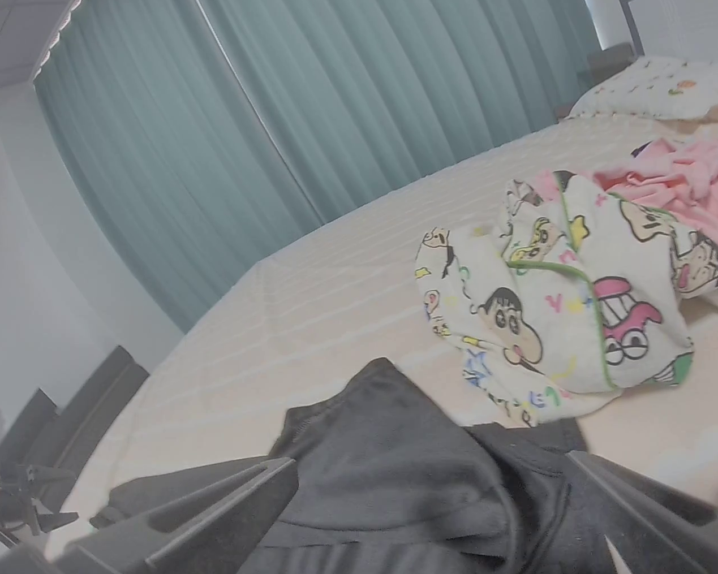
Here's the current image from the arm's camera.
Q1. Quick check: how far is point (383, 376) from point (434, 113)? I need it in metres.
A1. around 1.421 metres

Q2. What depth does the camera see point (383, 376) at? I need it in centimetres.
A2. around 24.4 centimetres

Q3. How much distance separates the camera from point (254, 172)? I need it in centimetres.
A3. around 164.7 centimetres

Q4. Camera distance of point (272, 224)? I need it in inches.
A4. around 70.8 inches

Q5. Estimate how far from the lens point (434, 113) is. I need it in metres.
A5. around 1.280 metres

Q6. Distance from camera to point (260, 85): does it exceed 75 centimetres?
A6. yes

